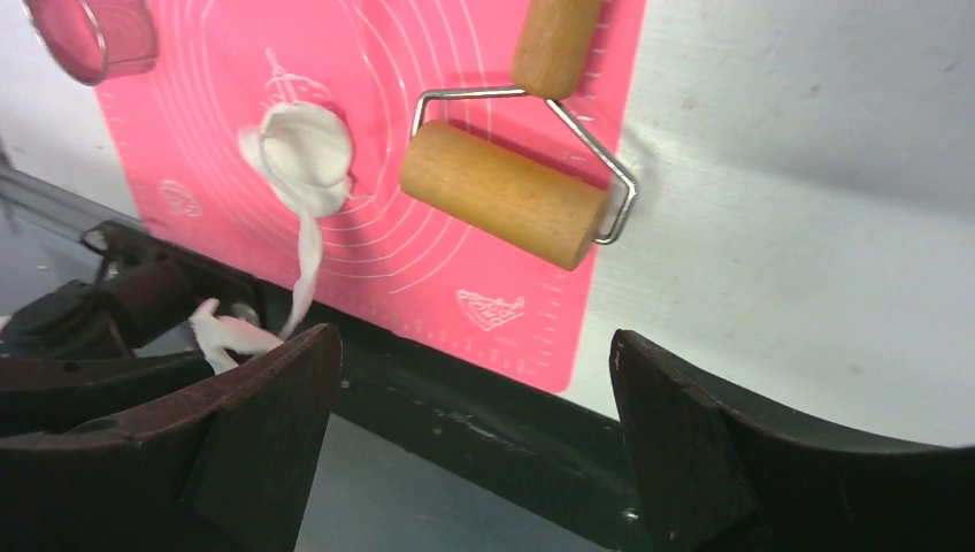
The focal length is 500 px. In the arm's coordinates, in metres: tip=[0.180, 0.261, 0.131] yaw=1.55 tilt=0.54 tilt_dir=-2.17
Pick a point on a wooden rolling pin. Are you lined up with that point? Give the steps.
Wooden rolling pin: pixel (471, 178)
Going straight down, the gripper lands at: (568, 217)
Error right in the picture ~ -0.046 m
Error up in the picture ~ 0.009 m
Picture right, in the arm's axes = (cos(yaw), sin(yaw)) = (cos(1.55), sin(1.55)) = (0.021, 1.000)
Picture up, in the arm's axes = (-sin(yaw), cos(yaw)) = (-1.000, 0.021)
Move = error right * picture right + error up * picture up = -0.046 * (0.021, 1.000) + 0.009 * (-1.000, 0.021) = (-0.010, -0.046) m
New position = tip + move = (0.180, 0.261) + (-0.010, -0.046) = (0.170, 0.215) m
Distance to move = sqrt((-0.010)**2 + (-0.046)**2) = 0.047 m
Lined up (within 0.02 m)? 0.047 >= 0.02, so no
